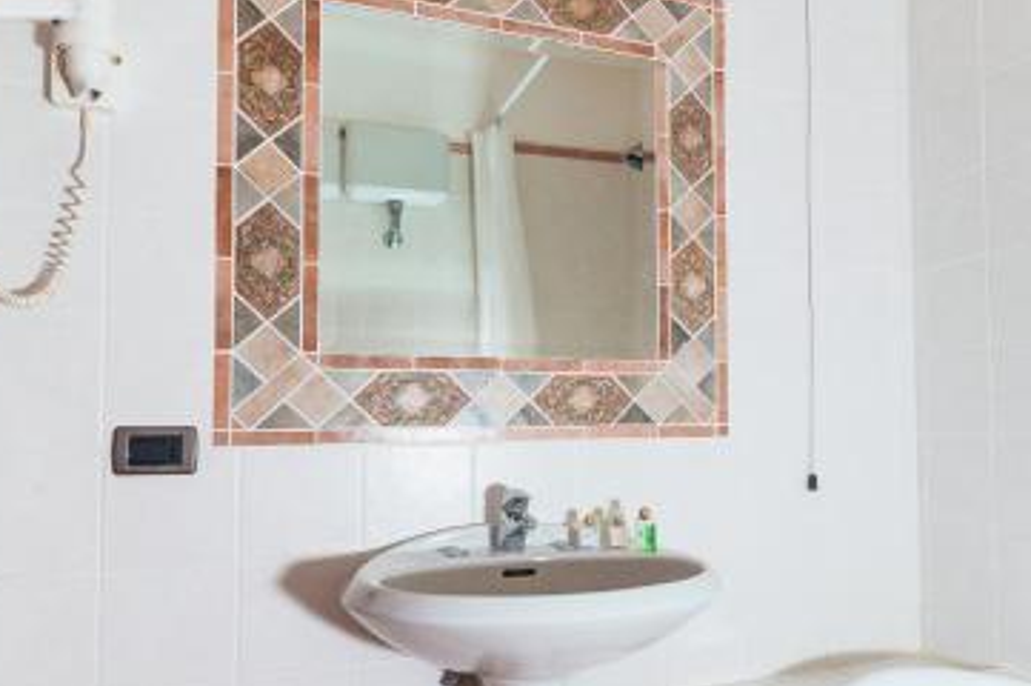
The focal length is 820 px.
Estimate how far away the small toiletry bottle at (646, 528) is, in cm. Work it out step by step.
Edge pixels: (644, 505), (648, 552)
Real size ≈ 8.9 cm
Size in pixels = √((648 - 644)² + (552 - 505)²) = 47 px
Depth = focal length × real size / size in pixels = 820 × 8.9 / 47 = 155.3 cm
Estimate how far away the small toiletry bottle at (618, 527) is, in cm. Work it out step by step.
Edge pixels: (615, 499), (620, 548)
Real size ≈ 9.1 cm
Size in pixels = √((620 - 615)² + (548 - 499)²) = 49 px
Depth = focal length × real size / size in pixels = 820 × 9.1 / 49 = 152.3 cm
